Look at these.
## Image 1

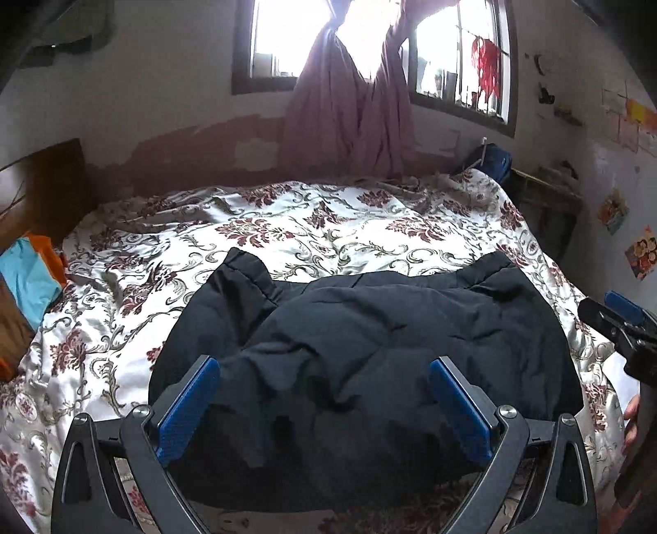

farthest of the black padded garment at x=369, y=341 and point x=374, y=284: point x=374, y=284
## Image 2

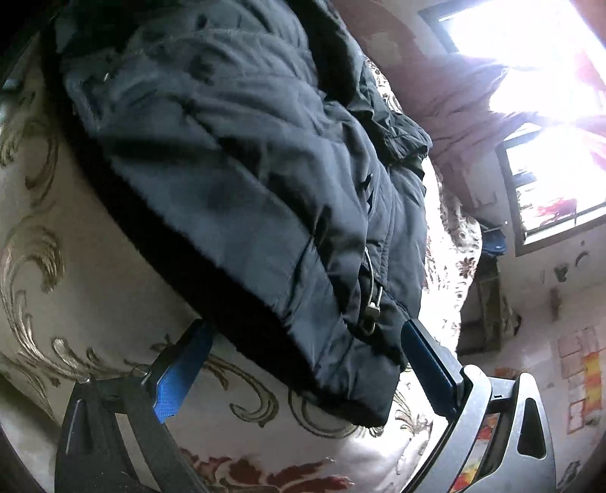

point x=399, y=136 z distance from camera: 32.9 cm
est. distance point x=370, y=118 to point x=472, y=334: 192.8 cm
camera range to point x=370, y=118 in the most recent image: 28.2 cm
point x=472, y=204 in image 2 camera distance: 120.4 cm
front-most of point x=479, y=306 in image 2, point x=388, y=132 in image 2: point x=388, y=132 in image 2
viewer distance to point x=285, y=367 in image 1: 19.2 cm
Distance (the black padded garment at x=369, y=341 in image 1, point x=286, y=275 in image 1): 29.2 cm
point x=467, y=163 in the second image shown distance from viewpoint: 103.1 cm
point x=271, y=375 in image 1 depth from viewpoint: 18.4 cm
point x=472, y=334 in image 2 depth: 147.2 cm
